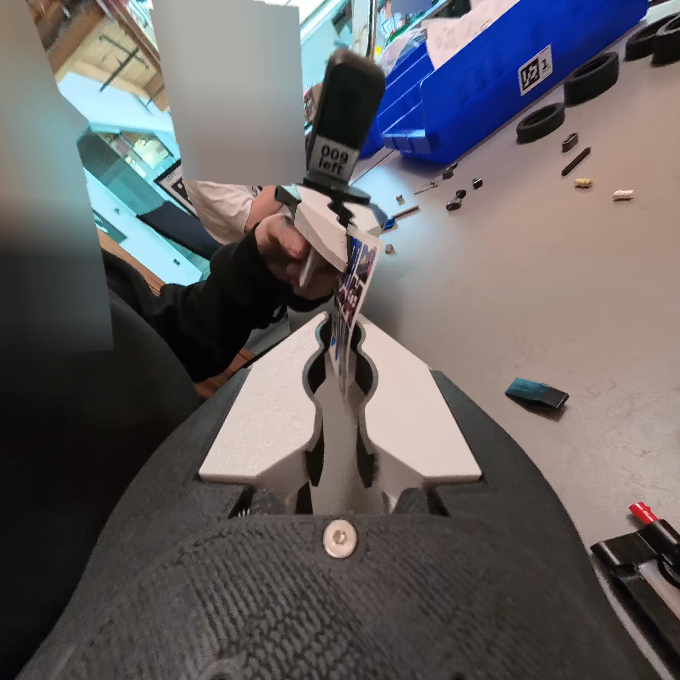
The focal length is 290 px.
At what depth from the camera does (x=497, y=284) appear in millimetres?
212

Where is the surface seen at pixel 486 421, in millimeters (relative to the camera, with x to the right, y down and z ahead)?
(39, 22, 76)

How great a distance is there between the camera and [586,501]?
115 millimetres

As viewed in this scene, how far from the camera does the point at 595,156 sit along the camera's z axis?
23.8 cm

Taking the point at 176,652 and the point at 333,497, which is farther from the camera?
the point at 333,497

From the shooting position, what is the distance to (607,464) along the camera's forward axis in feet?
0.386

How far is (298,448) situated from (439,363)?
0.495 feet

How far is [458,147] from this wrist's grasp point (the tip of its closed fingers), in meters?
0.374

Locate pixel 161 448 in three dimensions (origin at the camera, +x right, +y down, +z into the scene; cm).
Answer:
(-4.3, 2.6, 6.9)

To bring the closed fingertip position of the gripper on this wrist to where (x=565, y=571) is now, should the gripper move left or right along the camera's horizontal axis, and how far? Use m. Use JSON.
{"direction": "right", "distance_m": 0.039}

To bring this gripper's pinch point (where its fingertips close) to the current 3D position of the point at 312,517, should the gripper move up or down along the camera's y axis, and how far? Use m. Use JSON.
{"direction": "down", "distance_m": 0.047}

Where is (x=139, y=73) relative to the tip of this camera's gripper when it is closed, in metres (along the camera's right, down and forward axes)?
(-3.340, -4.429, 4.604)

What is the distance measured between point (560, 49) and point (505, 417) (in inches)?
18.35

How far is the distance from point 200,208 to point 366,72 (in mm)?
1097

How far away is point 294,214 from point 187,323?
0.778 feet

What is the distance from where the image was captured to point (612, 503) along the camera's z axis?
11.0cm

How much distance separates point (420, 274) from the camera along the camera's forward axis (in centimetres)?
27.5

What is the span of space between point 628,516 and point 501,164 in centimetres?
34.3

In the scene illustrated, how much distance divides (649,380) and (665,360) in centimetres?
1.2

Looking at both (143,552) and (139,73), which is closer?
(143,552)

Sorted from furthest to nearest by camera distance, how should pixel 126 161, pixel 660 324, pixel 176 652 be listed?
pixel 126 161, pixel 660 324, pixel 176 652

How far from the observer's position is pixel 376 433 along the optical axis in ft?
0.240

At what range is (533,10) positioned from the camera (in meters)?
0.311

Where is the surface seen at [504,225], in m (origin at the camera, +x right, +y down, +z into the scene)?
(0.144, -0.101, 0.250)

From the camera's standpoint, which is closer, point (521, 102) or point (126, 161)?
point (521, 102)

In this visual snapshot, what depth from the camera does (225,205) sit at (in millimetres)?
1024

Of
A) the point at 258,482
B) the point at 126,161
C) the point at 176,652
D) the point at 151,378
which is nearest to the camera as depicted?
the point at 176,652
